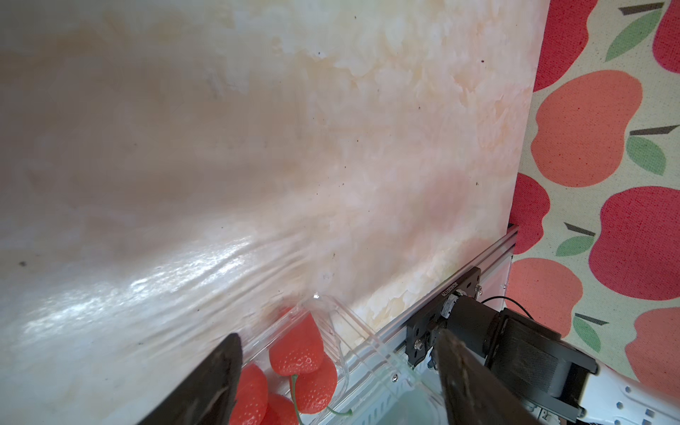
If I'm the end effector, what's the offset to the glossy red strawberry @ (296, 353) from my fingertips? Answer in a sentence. Relative to the jaws and in their own frame, the glossy red strawberry @ (296, 353) is 0.028 m to the left, 0.074 m down and 0.045 m forward.
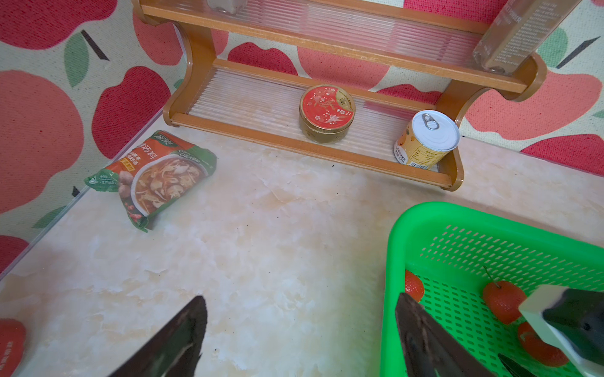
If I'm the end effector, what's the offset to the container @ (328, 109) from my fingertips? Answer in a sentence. Relative to the jaws and in their own frame, the container @ (328, 109) is 0.052 m to the right, 0.033 m up and 0.321 m forward.
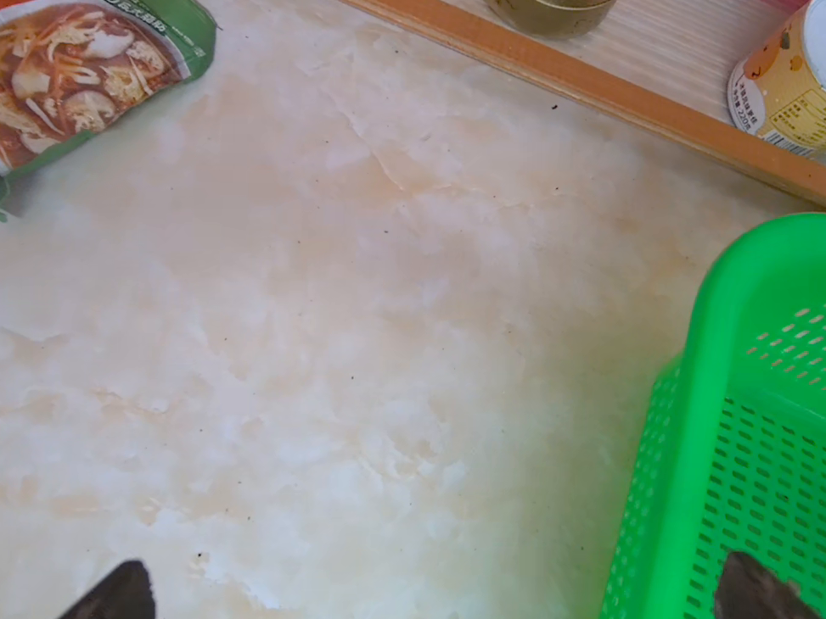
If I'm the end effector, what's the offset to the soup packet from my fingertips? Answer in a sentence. Relative to the jaws and in their own frame, the soup packet is 0.184 m to the left, 0.056 m up and 0.224 m forward.
